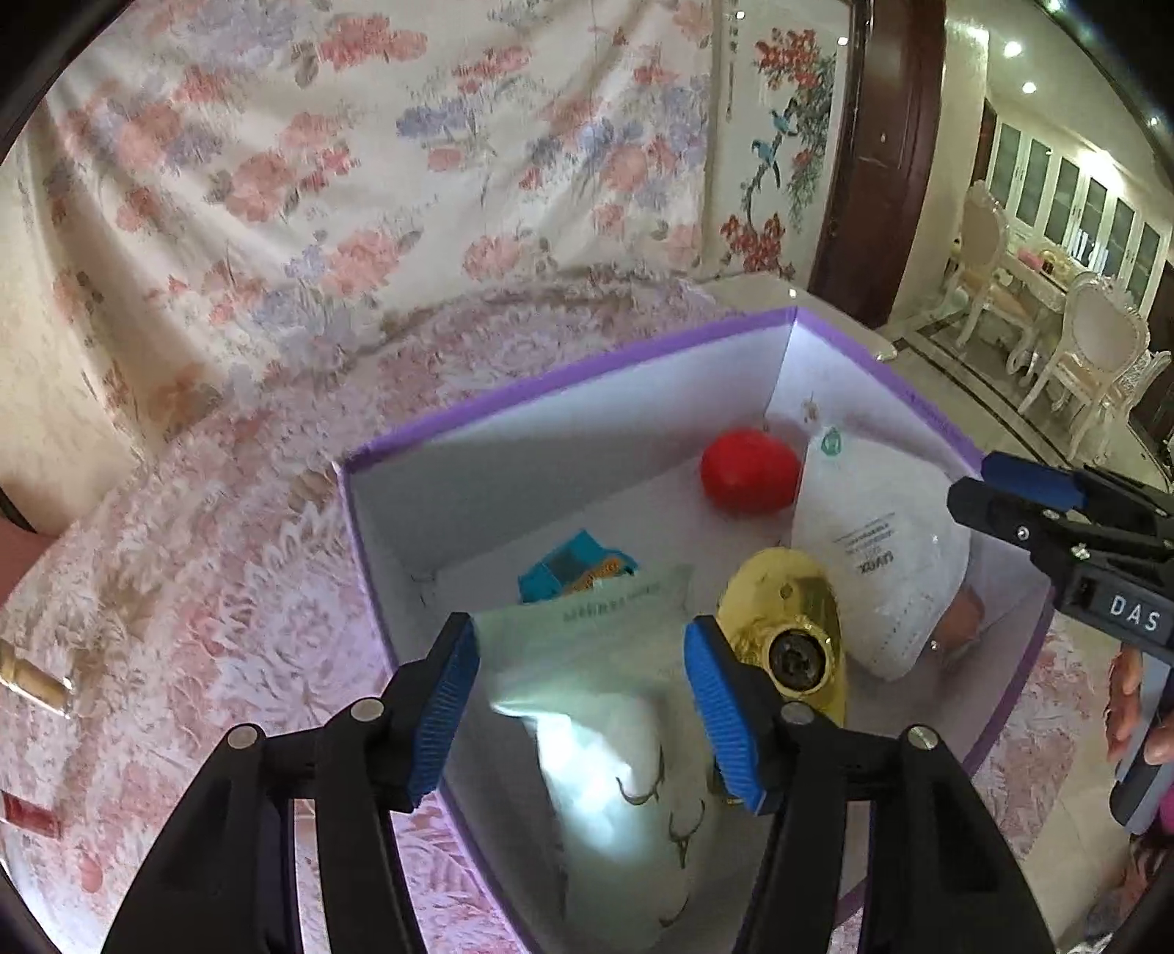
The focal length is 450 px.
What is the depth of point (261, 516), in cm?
30.9
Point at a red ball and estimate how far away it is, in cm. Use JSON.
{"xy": [748, 469], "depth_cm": 26.4}
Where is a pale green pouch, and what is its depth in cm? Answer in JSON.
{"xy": [609, 705], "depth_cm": 12.2}
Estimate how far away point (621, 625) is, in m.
0.14
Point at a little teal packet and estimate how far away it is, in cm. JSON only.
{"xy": [573, 569], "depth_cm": 21.2}
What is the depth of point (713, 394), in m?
0.28
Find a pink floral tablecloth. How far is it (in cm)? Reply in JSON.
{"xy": [221, 558], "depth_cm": 28.5}
